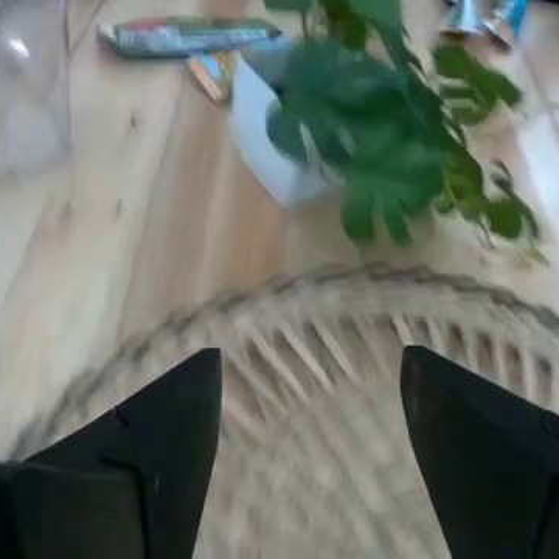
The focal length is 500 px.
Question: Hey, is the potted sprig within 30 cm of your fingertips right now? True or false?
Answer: True

